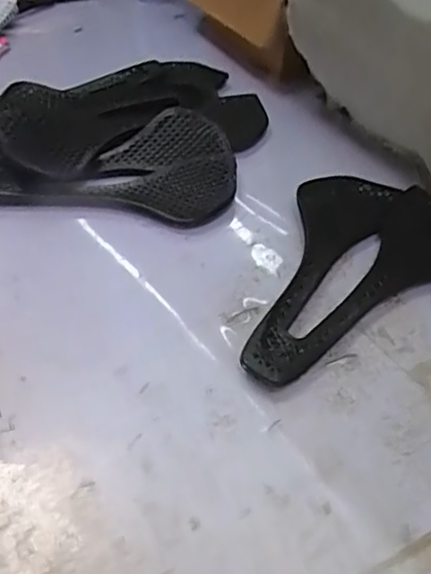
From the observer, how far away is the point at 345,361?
1.308ft

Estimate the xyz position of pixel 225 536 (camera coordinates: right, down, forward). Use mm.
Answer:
(5, 136, 314)

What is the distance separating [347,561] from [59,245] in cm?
31.6

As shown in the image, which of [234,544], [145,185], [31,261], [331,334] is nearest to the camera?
[234,544]

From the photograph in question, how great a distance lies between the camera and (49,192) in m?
0.51

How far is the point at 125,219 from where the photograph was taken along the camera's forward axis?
1.633ft

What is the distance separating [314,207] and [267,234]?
4.4cm

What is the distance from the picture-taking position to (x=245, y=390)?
1.243 feet

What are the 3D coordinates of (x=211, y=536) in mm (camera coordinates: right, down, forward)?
(-2, 136, 314)

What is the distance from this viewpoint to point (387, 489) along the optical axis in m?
0.34

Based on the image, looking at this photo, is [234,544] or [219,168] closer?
[234,544]

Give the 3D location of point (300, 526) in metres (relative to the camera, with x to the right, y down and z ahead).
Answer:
(0.046, 0.130, 0.319)

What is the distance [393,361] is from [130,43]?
1.913ft

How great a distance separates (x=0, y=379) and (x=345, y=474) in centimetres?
22.6

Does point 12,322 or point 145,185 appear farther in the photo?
point 145,185

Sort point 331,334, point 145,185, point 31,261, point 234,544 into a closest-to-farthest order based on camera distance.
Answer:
1. point 234,544
2. point 331,334
3. point 31,261
4. point 145,185

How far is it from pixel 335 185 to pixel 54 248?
0.24 m

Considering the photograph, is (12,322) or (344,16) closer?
(12,322)

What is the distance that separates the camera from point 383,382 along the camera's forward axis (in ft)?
1.27

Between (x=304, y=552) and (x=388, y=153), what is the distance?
38.0cm

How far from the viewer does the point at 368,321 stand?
0.42 metres

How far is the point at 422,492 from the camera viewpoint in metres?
0.34

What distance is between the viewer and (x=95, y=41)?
0.77 m
